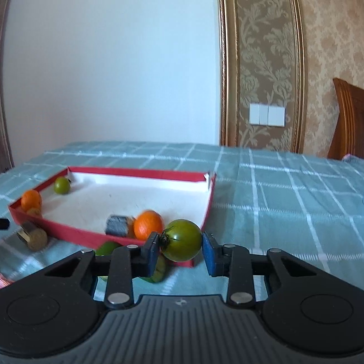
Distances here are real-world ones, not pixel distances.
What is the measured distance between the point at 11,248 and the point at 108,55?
90.2 centimetres

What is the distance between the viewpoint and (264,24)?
67.4cm

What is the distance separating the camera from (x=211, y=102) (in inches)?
35.30

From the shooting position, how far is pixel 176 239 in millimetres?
127

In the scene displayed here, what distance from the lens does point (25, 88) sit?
32.31 inches

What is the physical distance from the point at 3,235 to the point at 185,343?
35.5 centimetres

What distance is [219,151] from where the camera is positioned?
617 millimetres

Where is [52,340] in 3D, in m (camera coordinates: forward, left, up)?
(0.032, 0.031, -0.038)

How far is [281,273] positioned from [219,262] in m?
0.031

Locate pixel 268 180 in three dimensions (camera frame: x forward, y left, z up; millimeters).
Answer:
(422, -186, 4)

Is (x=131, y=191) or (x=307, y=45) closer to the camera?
(x=131, y=191)

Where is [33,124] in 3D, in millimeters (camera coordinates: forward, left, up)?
(904, 807, 316)

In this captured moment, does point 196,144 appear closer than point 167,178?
No

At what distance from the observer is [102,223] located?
11.36 inches

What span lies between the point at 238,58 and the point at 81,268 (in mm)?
906

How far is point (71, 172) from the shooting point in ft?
1.370

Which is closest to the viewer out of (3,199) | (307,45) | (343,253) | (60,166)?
(343,253)

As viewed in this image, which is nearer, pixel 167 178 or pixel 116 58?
pixel 167 178

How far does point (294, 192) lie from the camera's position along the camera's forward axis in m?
0.370

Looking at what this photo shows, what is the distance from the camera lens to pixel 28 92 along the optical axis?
83.3 centimetres

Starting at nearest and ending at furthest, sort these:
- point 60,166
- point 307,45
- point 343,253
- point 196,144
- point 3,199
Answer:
point 343,253 < point 3,199 < point 60,166 < point 196,144 < point 307,45

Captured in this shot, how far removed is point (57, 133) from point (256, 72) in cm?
99.6

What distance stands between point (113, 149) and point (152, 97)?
369 millimetres
